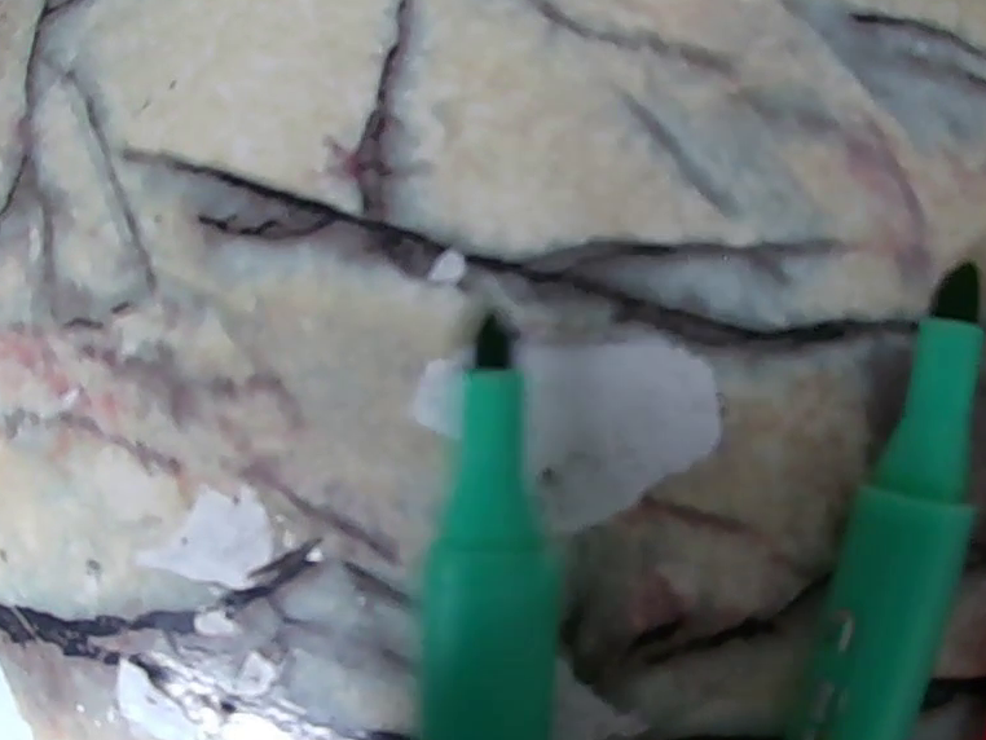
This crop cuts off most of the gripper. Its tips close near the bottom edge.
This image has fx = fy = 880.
Needed: the hand-frame displacement taking the fingertips to the uncapped green marker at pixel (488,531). Use a full sentence.
Answer:
In the tool frame, the uncapped green marker is offset from the fingertips by 0.2 centimetres to the left, 2.3 centimetres up and 1.0 centimetres forward.
